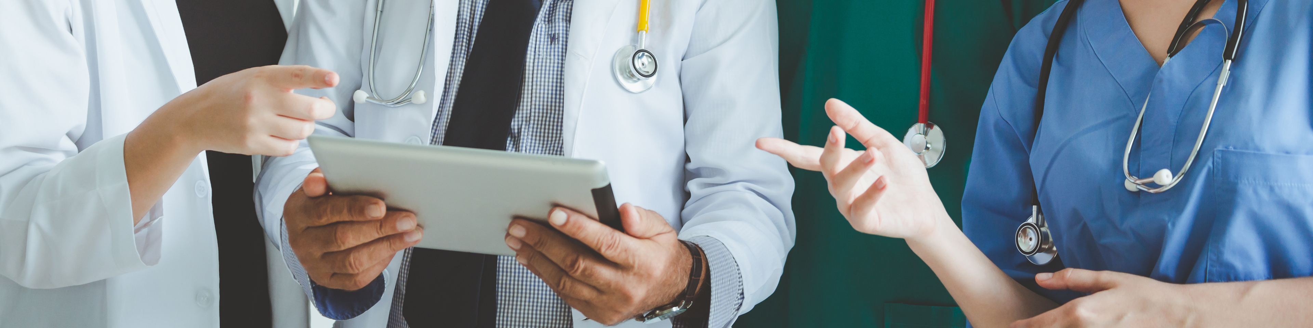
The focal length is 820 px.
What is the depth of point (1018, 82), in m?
0.803
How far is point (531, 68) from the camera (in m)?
0.860
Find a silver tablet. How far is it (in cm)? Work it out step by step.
Position in the image: (466, 188)
Edges: (319, 167), (619, 212)
Apparent size = √((619 - 319)² + (212 - 167)²) = 303 px
True size ≈ 21.2 cm
Depth = focal length · true size / apparent size = 820 · 21.2 / 303 = 57.4 cm
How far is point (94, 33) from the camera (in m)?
0.774
